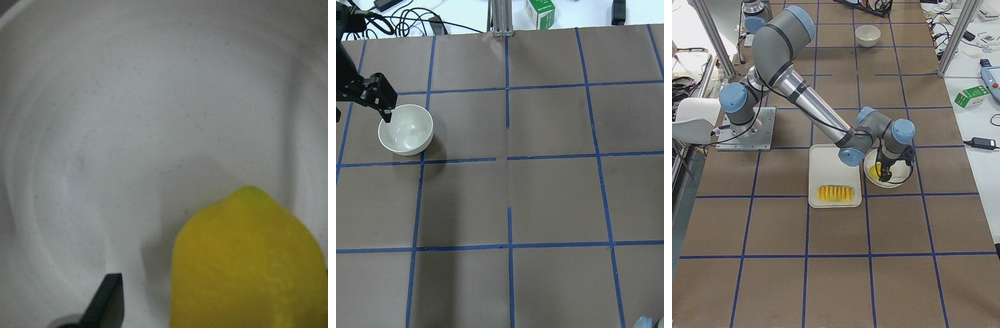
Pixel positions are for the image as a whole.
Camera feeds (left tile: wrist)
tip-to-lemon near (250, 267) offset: right 0.5 cm, up 3.3 cm and back 6.1 cm
